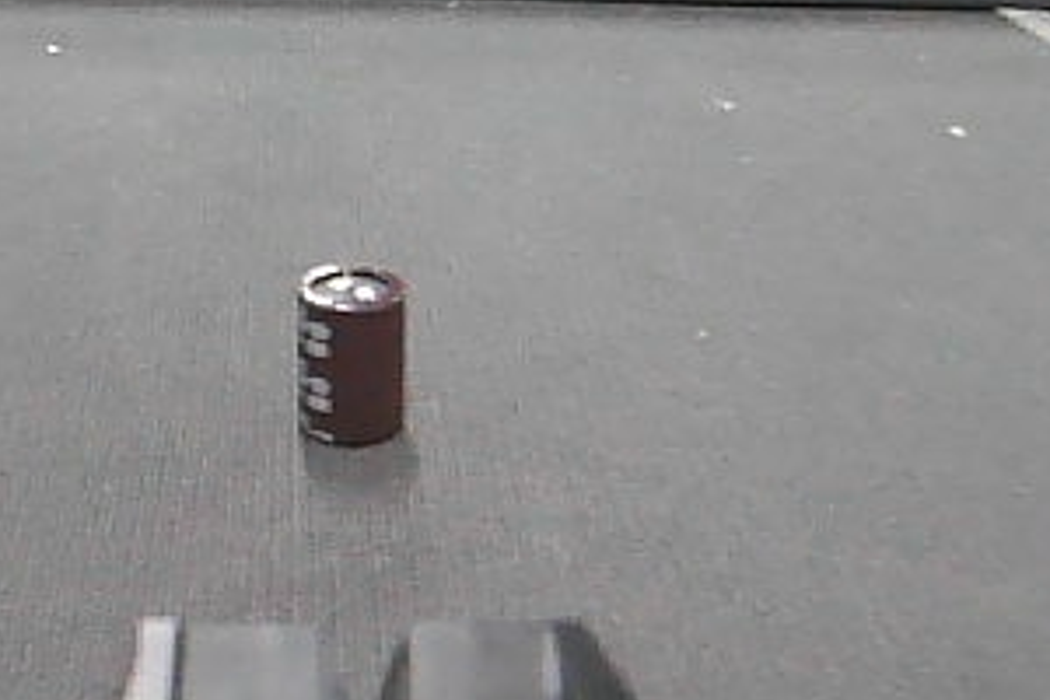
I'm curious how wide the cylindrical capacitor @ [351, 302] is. I'd put it at 2.7 cm.
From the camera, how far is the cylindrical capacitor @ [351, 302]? 44.6 cm, roughly.
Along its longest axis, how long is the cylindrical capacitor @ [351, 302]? 4.7 cm.
